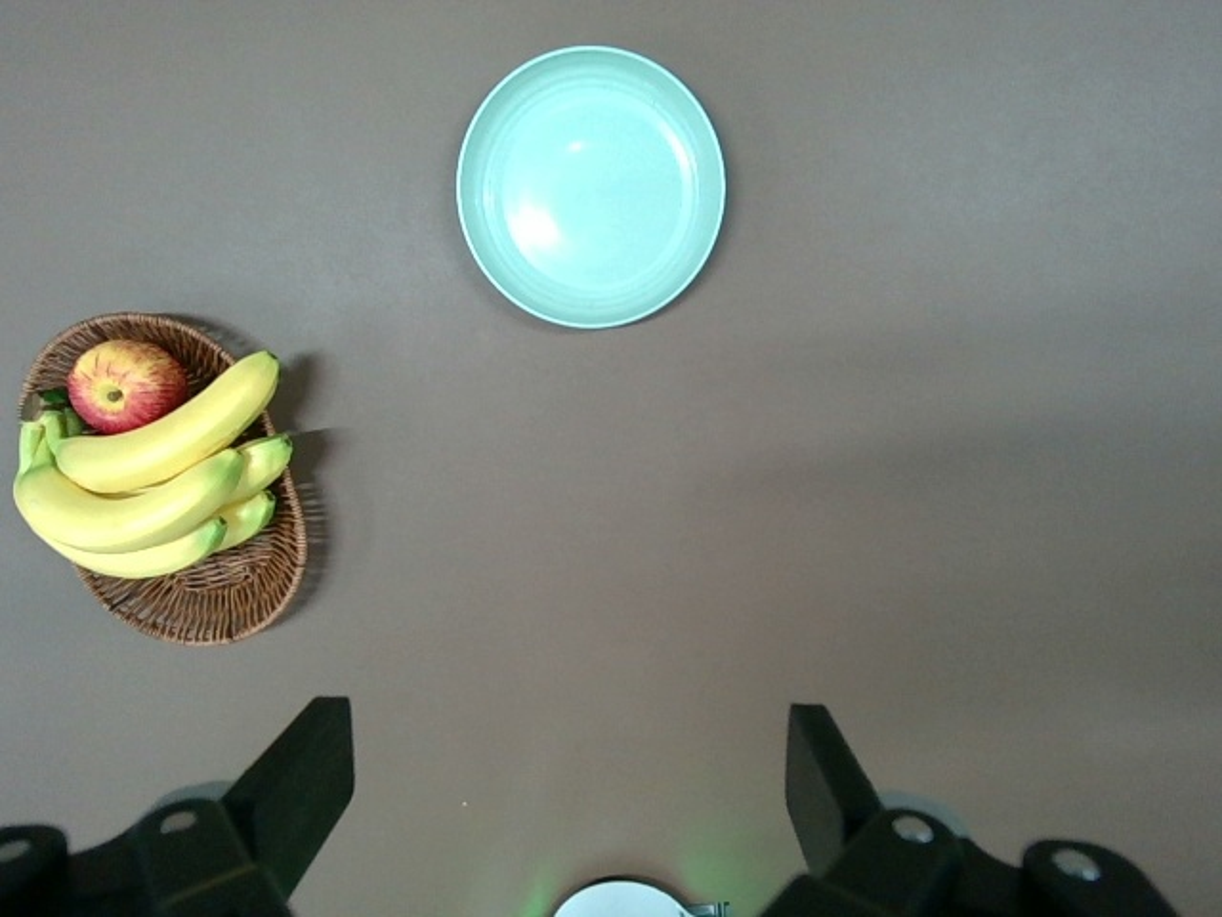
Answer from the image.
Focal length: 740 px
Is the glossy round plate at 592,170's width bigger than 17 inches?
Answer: no
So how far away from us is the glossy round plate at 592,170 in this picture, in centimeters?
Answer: 56.2 centimeters
